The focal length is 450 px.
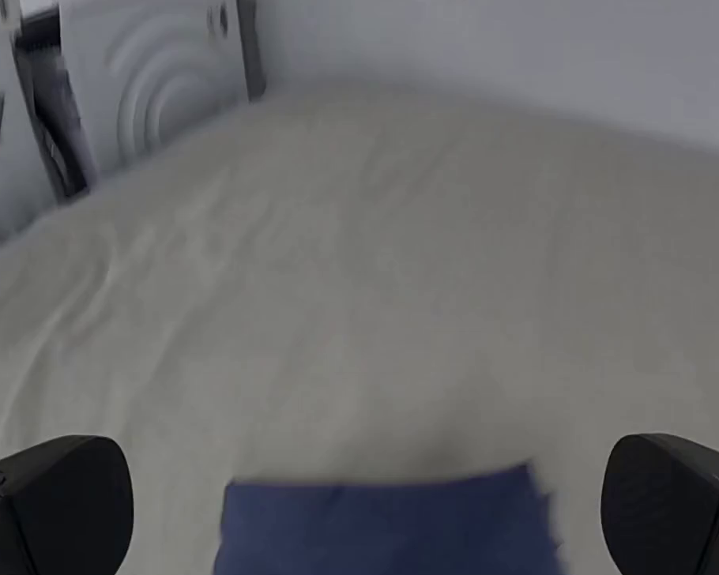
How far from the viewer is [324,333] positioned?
0.433 metres

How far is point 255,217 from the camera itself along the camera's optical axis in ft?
1.959

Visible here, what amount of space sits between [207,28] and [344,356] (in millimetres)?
968

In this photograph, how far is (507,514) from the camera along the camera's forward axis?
0.266 metres

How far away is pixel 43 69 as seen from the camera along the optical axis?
2.239 feet

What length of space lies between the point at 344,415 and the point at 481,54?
94.1cm

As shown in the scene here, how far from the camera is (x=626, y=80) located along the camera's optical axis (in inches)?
32.69

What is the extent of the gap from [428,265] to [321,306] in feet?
0.429

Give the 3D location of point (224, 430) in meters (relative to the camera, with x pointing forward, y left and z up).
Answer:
(0.355, 0.111, -0.121)

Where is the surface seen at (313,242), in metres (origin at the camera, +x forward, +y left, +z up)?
(0.547, 0.057, 0.055)

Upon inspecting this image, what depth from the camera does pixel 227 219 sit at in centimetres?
59.7

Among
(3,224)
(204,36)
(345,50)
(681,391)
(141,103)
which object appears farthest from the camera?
(345,50)

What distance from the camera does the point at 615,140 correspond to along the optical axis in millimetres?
770

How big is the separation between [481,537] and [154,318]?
14.89 inches

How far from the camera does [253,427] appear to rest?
35.6 cm

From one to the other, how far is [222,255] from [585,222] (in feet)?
1.561

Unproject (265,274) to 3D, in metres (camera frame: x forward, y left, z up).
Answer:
(0.503, 0.106, 0.014)

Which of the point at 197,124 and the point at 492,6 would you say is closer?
the point at 492,6

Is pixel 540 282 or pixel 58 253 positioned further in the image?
pixel 58 253

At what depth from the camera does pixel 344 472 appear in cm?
32.6

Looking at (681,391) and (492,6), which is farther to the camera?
(492,6)

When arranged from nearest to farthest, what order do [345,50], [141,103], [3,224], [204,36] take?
[3,224], [141,103], [204,36], [345,50]

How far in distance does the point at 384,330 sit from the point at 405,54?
887mm
